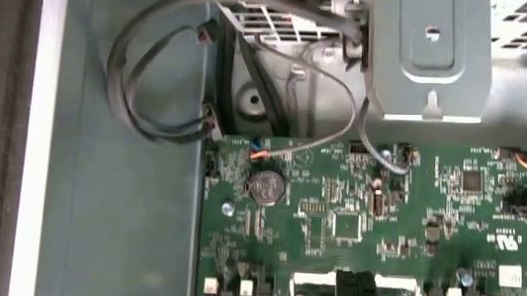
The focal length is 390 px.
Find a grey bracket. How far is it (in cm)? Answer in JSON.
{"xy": [427, 73], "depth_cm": 15.6}
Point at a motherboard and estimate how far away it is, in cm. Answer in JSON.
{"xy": [474, 238], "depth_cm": 23.0}
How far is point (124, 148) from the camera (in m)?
0.149
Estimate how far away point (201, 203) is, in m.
0.237
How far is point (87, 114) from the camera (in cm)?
12.6
